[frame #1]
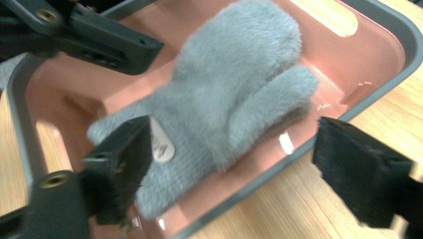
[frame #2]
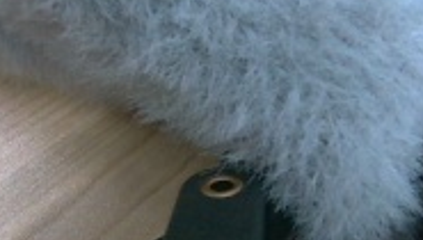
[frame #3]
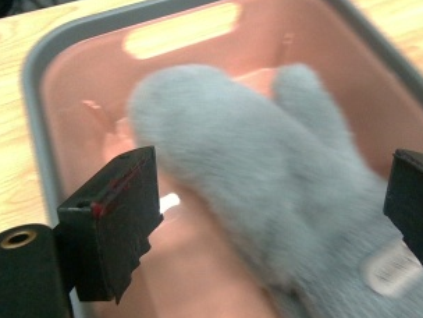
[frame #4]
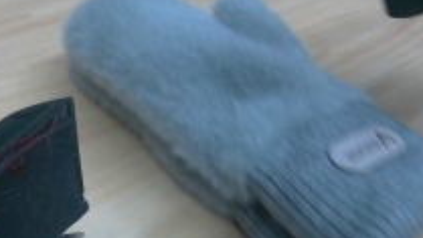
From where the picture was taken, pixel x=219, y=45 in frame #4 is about 0.22 meters away.
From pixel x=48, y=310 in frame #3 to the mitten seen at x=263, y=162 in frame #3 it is 0.13 meters.
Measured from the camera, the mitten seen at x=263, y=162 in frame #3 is 0.16 meters away.
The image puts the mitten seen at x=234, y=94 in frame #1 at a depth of 0.18 meters.
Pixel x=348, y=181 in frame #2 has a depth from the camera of 0.08 meters.
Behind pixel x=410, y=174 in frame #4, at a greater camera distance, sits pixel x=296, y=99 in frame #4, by 0.03 meters.
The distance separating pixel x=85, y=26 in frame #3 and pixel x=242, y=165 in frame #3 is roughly 0.12 meters.
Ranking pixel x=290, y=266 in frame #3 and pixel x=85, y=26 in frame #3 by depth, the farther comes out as pixel x=85, y=26 in frame #3.
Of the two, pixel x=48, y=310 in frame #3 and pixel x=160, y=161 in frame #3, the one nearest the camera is pixel x=48, y=310 in frame #3.
